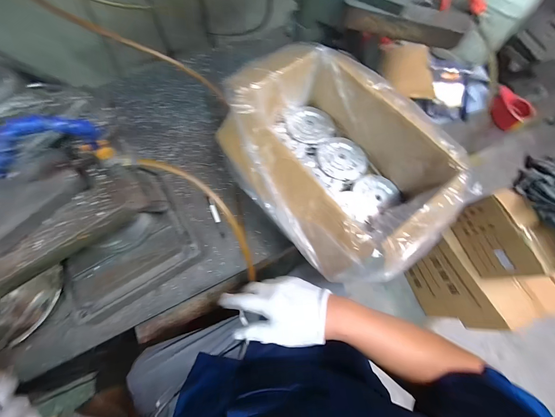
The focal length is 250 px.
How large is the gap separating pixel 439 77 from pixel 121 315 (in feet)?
3.721

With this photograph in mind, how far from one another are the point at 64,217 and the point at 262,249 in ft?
1.336

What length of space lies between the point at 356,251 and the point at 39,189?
0.486m

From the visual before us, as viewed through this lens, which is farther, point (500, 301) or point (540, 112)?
point (540, 112)

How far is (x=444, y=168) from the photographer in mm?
515

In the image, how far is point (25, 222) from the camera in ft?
1.077

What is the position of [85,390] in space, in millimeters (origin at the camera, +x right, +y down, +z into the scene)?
(-839, 792, 1079)

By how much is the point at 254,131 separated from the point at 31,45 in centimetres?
77.8

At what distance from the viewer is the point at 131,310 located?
596 mm

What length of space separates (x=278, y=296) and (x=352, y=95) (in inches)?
20.11

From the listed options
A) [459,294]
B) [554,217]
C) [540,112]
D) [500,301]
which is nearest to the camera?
[554,217]

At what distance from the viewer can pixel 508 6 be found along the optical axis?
691 millimetres

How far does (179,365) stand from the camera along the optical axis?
0.546 metres

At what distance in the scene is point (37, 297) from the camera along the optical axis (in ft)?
1.903

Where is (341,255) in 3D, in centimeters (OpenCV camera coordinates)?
(11.8, 8.6, 45.4)

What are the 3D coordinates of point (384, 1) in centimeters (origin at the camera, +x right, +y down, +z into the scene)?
(22.5, -43.3, 51.5)

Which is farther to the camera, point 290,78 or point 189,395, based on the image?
point 290,78

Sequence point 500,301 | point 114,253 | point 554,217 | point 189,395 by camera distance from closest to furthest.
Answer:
point 189,395 → point 114,253 → point 554,217 → point 500,301

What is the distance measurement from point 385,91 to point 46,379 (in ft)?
4.054

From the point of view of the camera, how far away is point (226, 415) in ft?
1.025

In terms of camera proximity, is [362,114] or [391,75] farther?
[391,75]

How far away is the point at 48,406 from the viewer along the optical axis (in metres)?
1.018

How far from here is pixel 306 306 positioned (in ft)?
1.017
